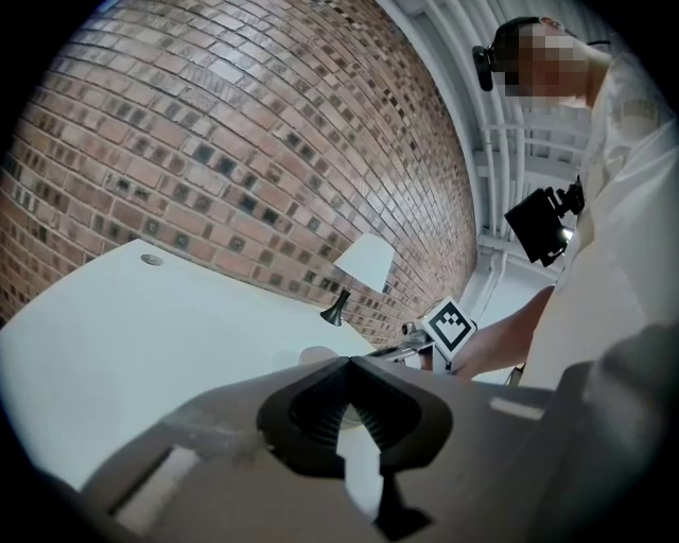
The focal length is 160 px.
Query: What's the front-to-back distance from the point at (281, 151) to the point at (397, 319), relative to the camera? Use a full sentence.
Result: In this image, the point at (397, 319) is behind the point at (281, 151) by roughly 31.0 inches.
Query: What's the front-to-back distance from the point at (472, 332) to the point at (219, 163), relative to the camera? Use a full sentence.
Result: In this image, the point at (219, 163) is behind the point at (472, 332) by roughly 5.3 inches.
Query: What's the front-to-back distance from the point at (255, 170) to the point at (387, 164), relative to the camera? Use a full sentence.
Result: In this image, the point at (387, 164) is behind the point at (255, 170) by roughly 9.8 inches.
Query: Is the camera more than 40 inches away from the point at (329, 300)? Reply YES or NO.
Result: NO
Query: Could you tell me how far apart the point at (329, 300) and the point at (472, 332) really are? Use a full sentence.
Result: The direct distance between the point at (329, 300) and the point at (472, 332) works out to 23.3 inches.
Query: In three-dimensional space, how far apart are the point at (255, 170) and the point at (387, 164)? Use a full sentence.
Result: The segment joining the point at (255, 170) and the point at (387, 164) has a length of 21.9 inches.
Query: I'm wondering how far the point at (397, 319) is from the point at (219, 163). Use a full sentence.
Result: distance from the point at (219, 163) to the point at (397, 319) is roughly 52.0 inches
